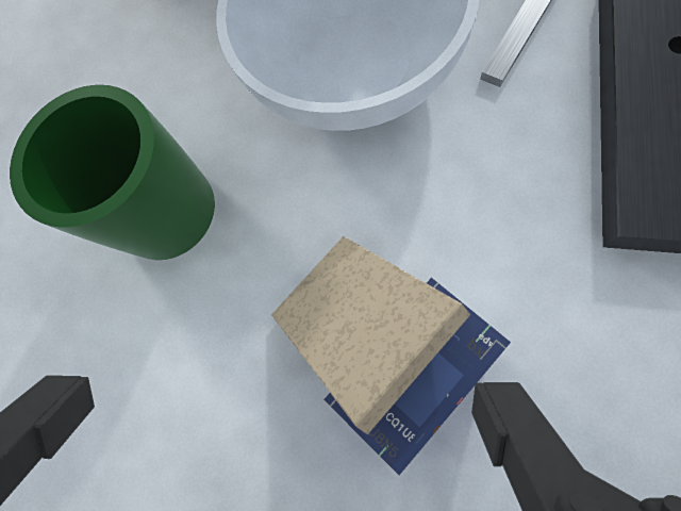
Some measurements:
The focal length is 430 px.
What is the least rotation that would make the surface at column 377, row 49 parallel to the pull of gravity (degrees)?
90
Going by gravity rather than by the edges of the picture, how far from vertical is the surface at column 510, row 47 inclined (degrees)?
90
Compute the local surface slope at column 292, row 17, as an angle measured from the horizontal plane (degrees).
43
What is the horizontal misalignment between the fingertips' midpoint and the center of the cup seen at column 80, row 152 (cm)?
10.9
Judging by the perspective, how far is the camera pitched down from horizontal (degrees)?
73
